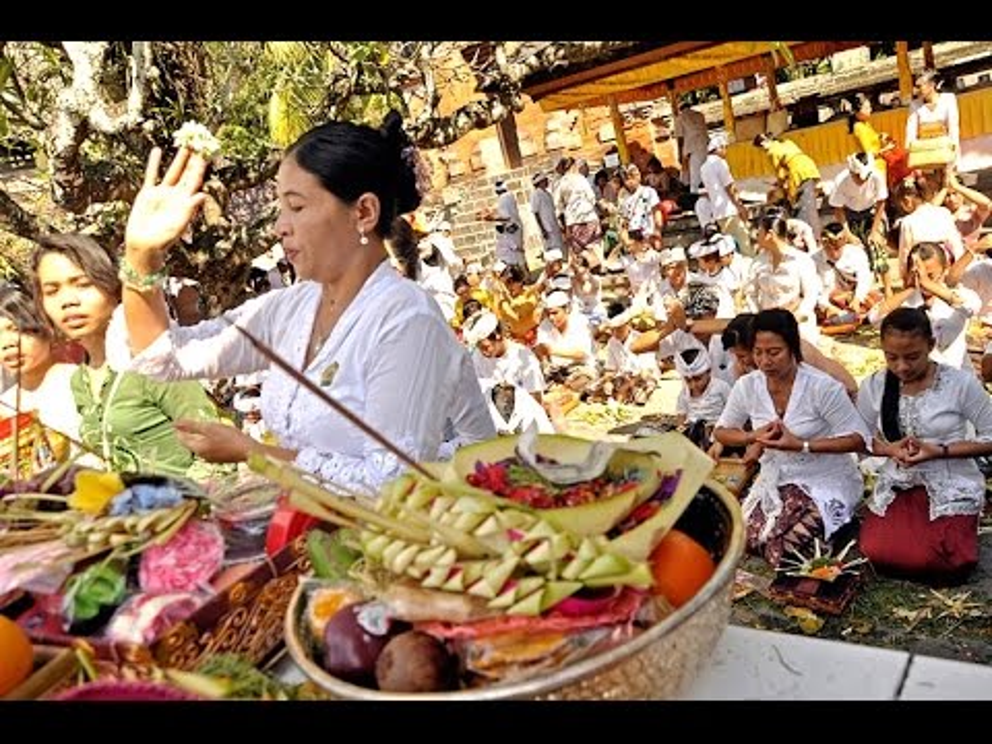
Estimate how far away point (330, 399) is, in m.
1.161
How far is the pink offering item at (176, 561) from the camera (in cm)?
143.0
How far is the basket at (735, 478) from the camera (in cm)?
502.3
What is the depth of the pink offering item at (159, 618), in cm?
133.3
